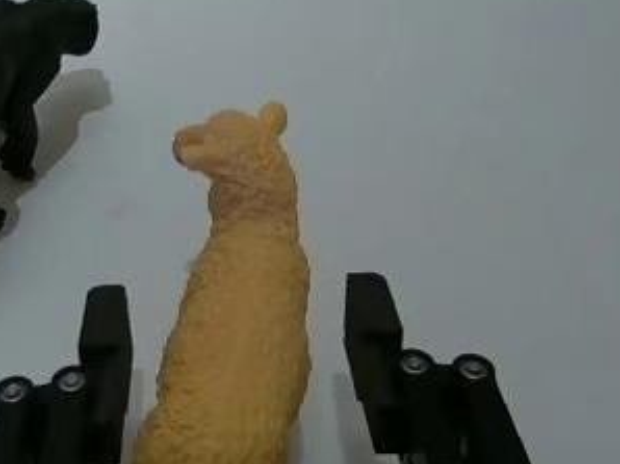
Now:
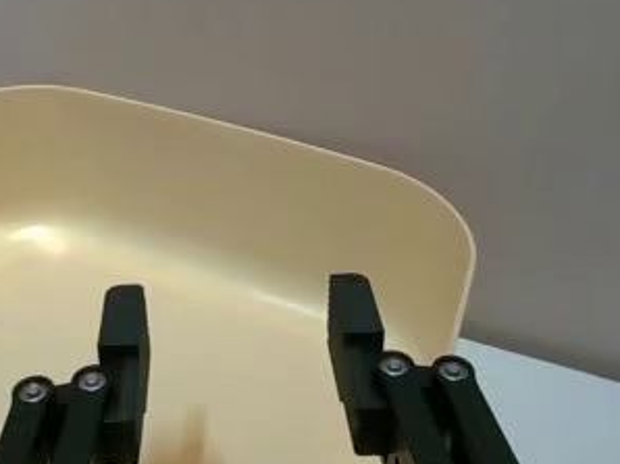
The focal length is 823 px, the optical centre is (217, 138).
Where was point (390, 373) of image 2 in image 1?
on the gripper
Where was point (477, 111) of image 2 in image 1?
out of view
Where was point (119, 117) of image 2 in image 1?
out of view
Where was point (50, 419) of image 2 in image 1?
on the gripper
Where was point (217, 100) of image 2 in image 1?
out of view
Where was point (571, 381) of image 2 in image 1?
out of view
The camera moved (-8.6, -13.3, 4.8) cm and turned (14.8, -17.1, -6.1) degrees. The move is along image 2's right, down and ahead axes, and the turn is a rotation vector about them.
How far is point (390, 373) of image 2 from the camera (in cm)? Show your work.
Same point in image 1: it moves with the camera, so can't triangulate
Depth ≈ 15.0 cm
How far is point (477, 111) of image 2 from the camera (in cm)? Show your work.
Same point in image 1: out of view, so can't triangulate
Depth ≈ 32.4 cm
